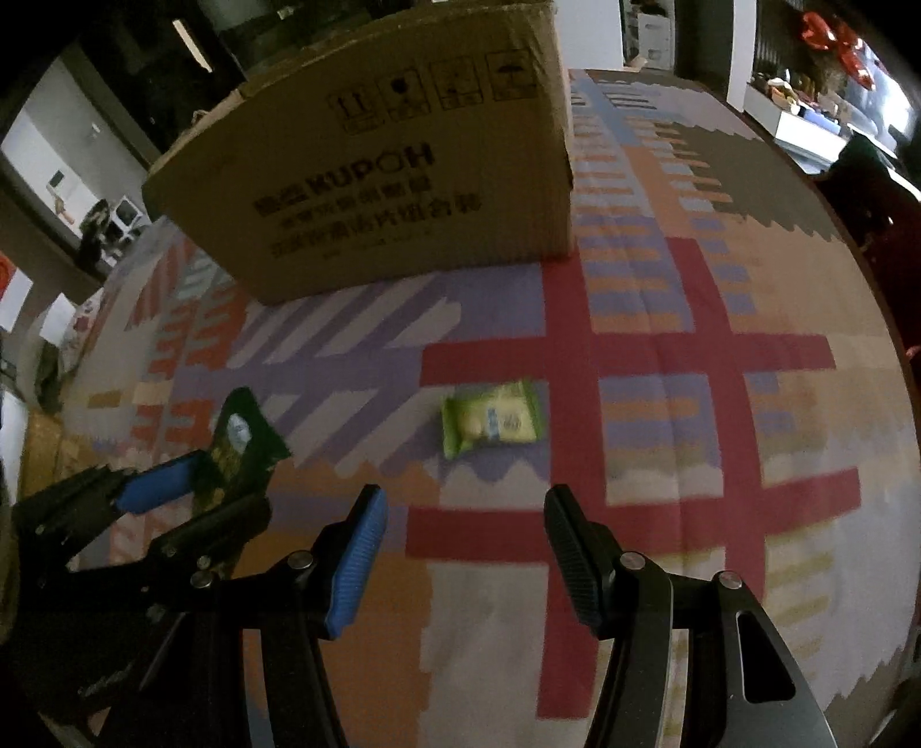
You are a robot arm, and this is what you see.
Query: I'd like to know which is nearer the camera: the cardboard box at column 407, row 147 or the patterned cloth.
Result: The cardboard box
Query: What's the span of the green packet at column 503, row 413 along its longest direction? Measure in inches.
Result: 1.8 inches
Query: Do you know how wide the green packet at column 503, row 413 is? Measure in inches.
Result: 1.0 inches
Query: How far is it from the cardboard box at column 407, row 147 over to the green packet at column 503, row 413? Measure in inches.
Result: 5.1 inches
